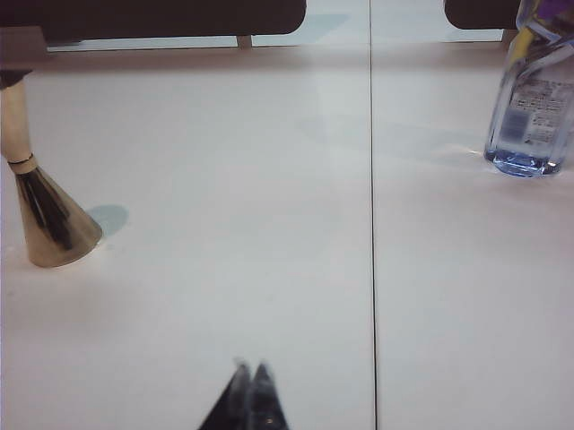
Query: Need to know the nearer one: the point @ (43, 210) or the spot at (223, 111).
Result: the point @ (43, 210)
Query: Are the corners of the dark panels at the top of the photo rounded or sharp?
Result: Rounded
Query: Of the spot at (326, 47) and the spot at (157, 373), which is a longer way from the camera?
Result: the spot at (326, 47)
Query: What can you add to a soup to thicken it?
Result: Cornstarch mixed with water
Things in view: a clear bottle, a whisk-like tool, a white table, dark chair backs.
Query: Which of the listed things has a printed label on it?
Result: Bottle
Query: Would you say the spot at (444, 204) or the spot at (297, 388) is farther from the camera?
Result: the spot at (444, 204)
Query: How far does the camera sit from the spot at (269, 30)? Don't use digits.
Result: sixty-three centimetres
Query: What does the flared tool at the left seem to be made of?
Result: Bamboo or wood
